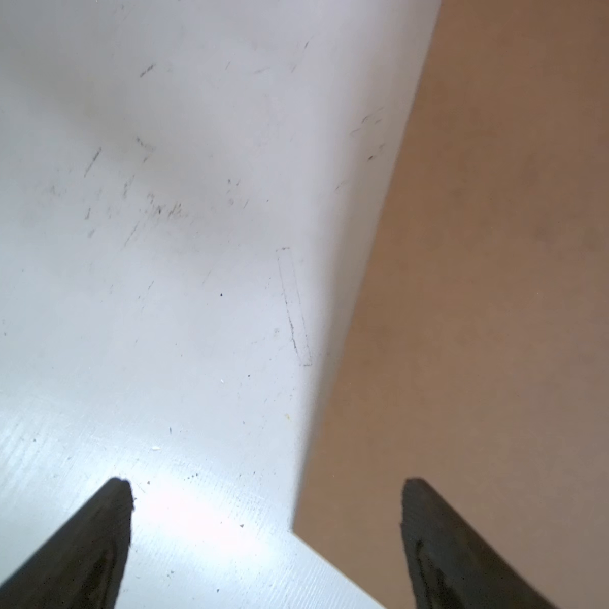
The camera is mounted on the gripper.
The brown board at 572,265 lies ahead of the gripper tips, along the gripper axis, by 0.09 m.
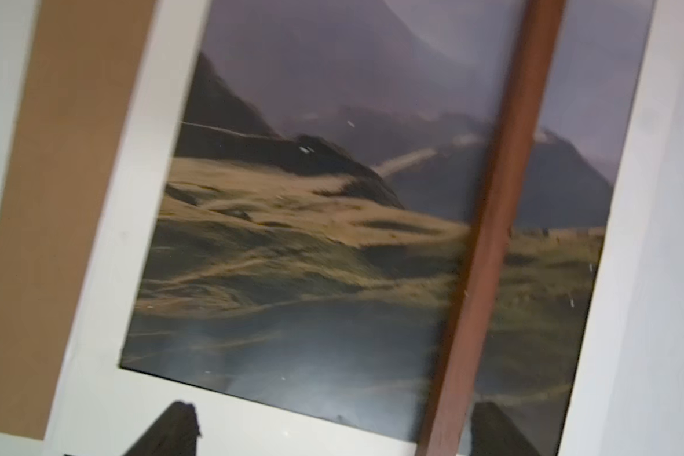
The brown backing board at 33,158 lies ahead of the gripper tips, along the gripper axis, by 0.15 m.
